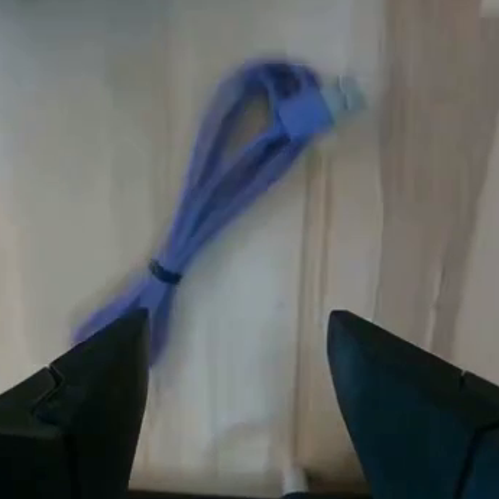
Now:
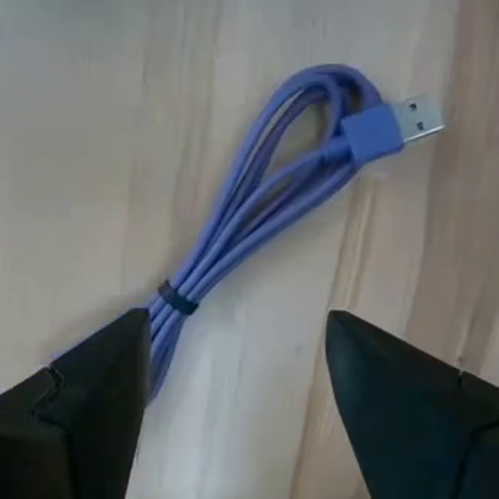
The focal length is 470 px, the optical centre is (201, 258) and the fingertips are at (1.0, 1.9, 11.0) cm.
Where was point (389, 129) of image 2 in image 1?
[320, 111]
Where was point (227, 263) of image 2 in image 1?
[201, 240]
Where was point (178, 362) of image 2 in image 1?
[175, 324]
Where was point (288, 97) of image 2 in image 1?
[231, 94]
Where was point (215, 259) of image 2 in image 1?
[189, 237]
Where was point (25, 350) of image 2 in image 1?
[58, 320]
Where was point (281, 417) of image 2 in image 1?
[274, 365]
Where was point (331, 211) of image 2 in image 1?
[290, 183]
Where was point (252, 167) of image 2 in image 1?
[208, 157]
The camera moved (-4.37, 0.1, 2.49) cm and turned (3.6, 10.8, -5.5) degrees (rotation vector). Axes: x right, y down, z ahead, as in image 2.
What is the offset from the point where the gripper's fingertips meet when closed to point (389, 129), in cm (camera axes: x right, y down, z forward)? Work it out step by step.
Match in image 1: (320, 111)
Lens distortion: small
Corrected for the turn = (320, 111) rotated by (-3.6, -10.8, 5.5) degrees = (239, 154)
Parallax in x = 239 − 389 = -150 px
Pixels from centre = 239 − 201 = 38 px
Depth = (focal length × move right − pixels from centre × move ahead) ÷ parallax = (470 × (-4.37) − 38 × 2.49) ÷ (-150) = (-2053.9 − 94.62) ÷ (-150) = -2148.52 ÷ (-150) = 14.3 cm
Right of the camera = (x − centre x) × depth ÷ focal length = (389 − 201) × 14.3 ÷ 470 = 5.7 cm
Down from the camera = (y − centre y) × depth ÷ focal length = (129 − 258) × 14.3 ÷ 470 = -3.9 cm
Offset = (right, down, depth) − fingertips = (5.7, -3.9, 14.3) − (1.0, 1.9, 11.0) = (4.7, -5.8, 3.3) cm
Between the fingers? no
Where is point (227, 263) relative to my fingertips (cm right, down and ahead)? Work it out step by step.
Match in image 1: (201, 240)
Lens distortion: small
Corrected for the turn = (201, 240) rotated by (-3.6, -10.8, 5.5) degrees = (112, 265)
Parallax in x = 112 − 227 = -115 px
Pixels from centre = 112 − 201 = -89 px
Depth = (focal length × move right − pixels from centre × move ahead) ÷ parallax = (470 × (-4.37) − (-89) × 2.49) ÷ (-115) = (-2053.9 − (-221.61)) ÷ (-115) = -1832.29 ÷ (-115) = 15.9 cm
Right of the camera = (x − centre x) × depth ÷ focal length = (227 − 201) × 15.9 ÷ 470 = 0.9 cm
Down from the camera = (y − centre y) × depth ÷ focal length = (263 − 258) × 15.9 ÷ 470 = 0.2 cm
Offset = (right, down, depth) − fingertips = (0.9, 0.2, 15.9) − (1.0, 1.9, 11.0) = (-0.1, -1.7, 4.9) cm
Between the fingers? no
